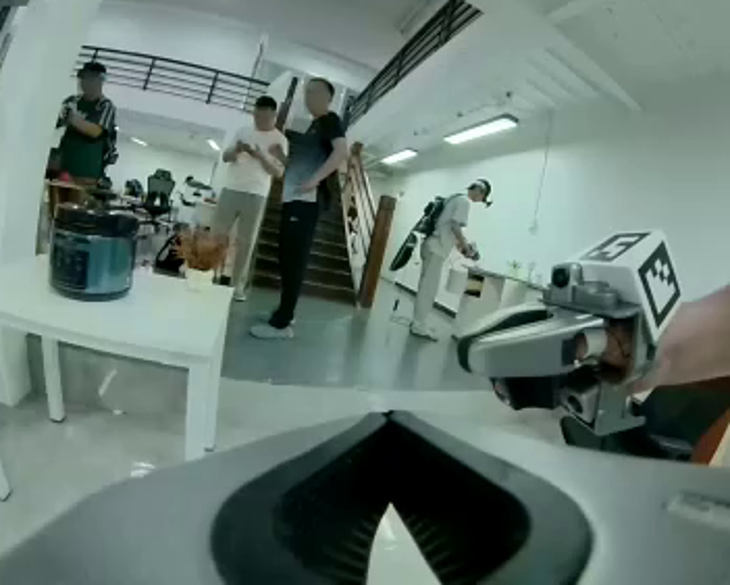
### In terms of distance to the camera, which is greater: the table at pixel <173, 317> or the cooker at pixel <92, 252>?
The table.

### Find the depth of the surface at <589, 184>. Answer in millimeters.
~2370 mm.

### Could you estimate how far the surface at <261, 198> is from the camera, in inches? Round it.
~112 in.

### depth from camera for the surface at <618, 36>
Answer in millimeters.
~1390 mm.

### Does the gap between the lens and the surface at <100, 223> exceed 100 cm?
Nope.

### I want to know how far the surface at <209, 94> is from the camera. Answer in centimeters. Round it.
~528 cm.

